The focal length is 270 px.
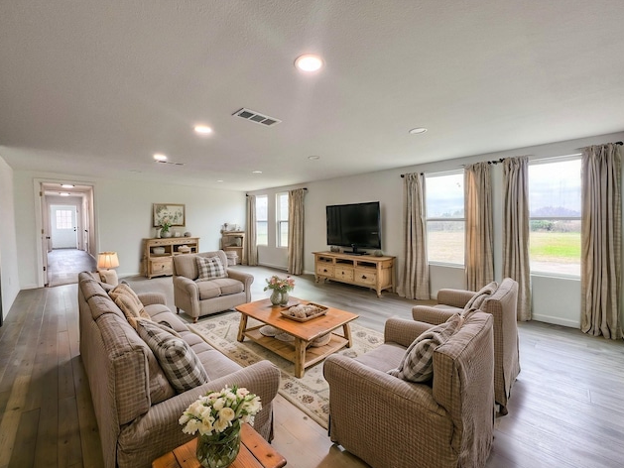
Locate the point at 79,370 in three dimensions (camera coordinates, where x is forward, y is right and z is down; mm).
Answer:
(2535, -2186, 1285)

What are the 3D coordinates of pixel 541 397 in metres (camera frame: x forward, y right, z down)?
(2.16, 1.82, 1.30)

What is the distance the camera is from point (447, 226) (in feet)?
15.4

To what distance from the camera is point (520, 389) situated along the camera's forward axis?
2272 mm

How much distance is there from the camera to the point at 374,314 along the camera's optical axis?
4.04m

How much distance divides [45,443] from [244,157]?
3599 millimetres

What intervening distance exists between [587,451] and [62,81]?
4233mm

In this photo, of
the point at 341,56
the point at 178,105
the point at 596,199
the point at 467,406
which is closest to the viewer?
the point at 467,406

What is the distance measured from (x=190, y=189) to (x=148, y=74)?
6.31m

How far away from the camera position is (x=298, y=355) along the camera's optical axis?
2469 mm

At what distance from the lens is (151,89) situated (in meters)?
2.06

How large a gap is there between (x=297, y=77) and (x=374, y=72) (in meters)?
0.53

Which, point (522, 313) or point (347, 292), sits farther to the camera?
point (347, 292)

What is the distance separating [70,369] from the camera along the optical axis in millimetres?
2550

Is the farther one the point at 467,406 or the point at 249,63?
the point at 249,63

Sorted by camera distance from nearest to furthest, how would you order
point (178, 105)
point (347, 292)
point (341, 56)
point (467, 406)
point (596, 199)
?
point (467, 406), point (341, 56), point (178, 105), point (596, 199), point (347, 292)

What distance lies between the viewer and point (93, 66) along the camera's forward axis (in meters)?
1.75

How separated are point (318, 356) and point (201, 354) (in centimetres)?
117

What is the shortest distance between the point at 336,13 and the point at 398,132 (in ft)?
6.51

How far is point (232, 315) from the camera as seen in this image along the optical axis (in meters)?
3.98

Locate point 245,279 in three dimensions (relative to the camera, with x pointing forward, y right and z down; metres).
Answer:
(4.27, -1.05, 0.71)

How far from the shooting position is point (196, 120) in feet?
8.78

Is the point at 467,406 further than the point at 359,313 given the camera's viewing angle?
No
